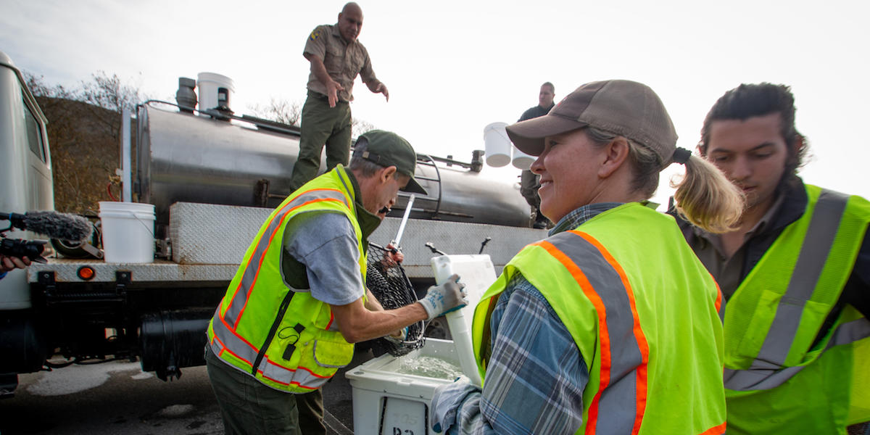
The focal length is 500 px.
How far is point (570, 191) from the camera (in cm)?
103.0
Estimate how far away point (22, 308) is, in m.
2.159
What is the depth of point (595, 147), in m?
1.005
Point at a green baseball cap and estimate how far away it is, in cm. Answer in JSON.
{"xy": [392, 155], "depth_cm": 176.9}
